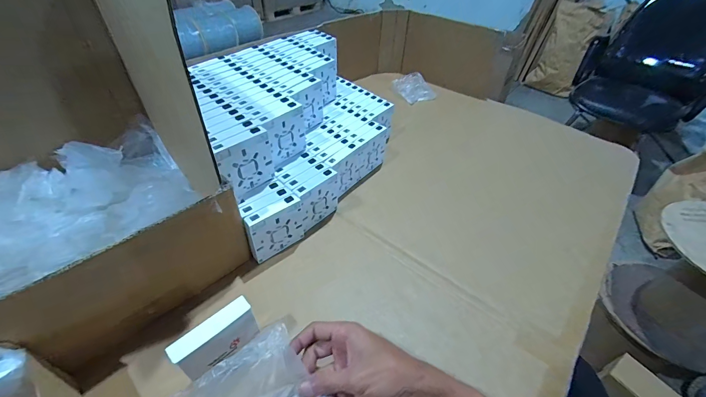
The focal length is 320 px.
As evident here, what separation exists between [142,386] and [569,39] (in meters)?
2.90

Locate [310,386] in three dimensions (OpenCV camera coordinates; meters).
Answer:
(-0.043, 0.188, 0.320)

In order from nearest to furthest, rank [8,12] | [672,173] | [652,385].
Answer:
1. [8,12]
2. [652,385]
3. [672,173]

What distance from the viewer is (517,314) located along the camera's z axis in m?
0.45

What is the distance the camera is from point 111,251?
1.097 ft

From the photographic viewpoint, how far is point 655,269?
100.2 centimetres

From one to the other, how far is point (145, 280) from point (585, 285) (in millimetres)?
628

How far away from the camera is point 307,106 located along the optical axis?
60.1 centimetres

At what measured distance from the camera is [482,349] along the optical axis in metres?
0.41

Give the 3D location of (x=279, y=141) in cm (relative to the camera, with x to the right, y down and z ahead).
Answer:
(-12.1, -9.3, 52.6)

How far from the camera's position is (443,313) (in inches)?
17.86

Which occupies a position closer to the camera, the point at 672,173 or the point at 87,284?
the point at 87,284

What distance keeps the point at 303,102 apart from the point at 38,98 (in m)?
0.38

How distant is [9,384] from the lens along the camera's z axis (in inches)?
11.78

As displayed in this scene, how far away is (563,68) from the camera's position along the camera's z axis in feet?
7.73

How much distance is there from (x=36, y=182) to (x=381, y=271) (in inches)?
19.27

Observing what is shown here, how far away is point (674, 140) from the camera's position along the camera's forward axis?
5.883 feet

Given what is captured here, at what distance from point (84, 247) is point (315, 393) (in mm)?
354

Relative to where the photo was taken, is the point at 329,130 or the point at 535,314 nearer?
the point at 535,314

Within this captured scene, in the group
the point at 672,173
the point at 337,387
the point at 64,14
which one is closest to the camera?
the point at 337,387

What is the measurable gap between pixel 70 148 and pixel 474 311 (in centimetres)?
62.7

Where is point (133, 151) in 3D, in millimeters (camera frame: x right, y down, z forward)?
(-391, -83, 571)

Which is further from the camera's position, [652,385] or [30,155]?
[652,385]
